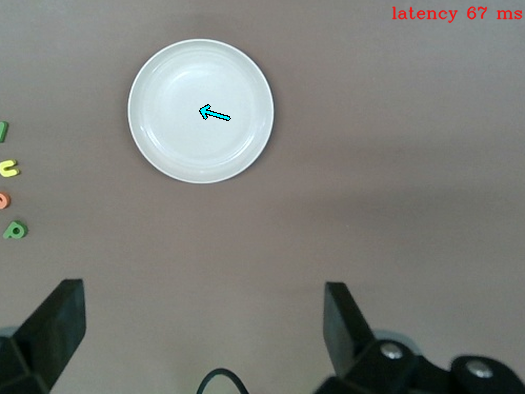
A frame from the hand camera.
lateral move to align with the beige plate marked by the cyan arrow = left: 1.3 inches
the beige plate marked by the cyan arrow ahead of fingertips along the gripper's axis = 16.6 inches
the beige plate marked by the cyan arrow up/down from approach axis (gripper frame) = up: 2.2 inches
